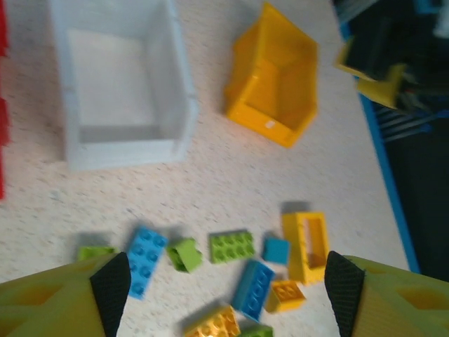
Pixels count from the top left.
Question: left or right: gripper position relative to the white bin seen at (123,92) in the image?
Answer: right

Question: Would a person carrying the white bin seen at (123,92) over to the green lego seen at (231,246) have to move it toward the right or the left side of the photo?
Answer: right

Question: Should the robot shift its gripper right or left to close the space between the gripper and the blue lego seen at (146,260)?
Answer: left

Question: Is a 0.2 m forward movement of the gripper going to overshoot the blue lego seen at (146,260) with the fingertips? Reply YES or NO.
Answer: YES

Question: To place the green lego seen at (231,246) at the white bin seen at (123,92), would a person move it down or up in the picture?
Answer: up

